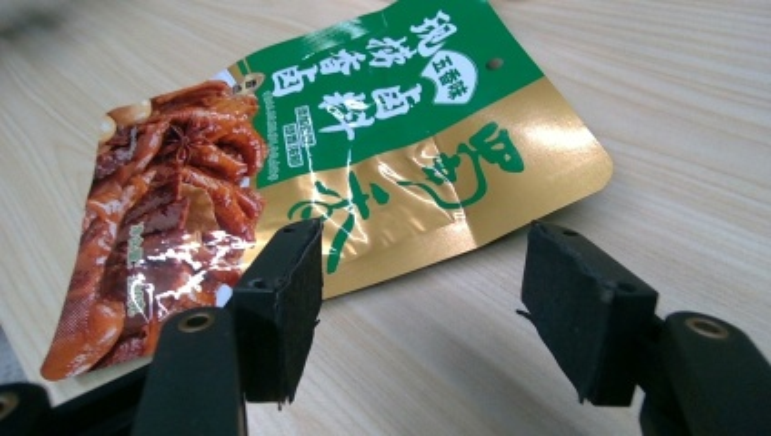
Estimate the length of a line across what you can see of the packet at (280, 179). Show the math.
Real size ≈ 22.5 cm
Edges: (79, 250), (549, 85)
Size in the image = sqrt((549 - 79)^2 + (250 - 85)^2) = 498 px
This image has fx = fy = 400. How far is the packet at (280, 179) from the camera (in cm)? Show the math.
Distance = focal length * real size / size in the image = 400 * 22.5 / 498 = 18.1 cm
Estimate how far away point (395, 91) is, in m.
0.189
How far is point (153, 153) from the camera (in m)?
0.203
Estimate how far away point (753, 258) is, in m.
0.127
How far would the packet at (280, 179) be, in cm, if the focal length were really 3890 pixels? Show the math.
Distance = focal length * real size / size in the image = 3890 * 22.5 / 498 = 175.8 cm
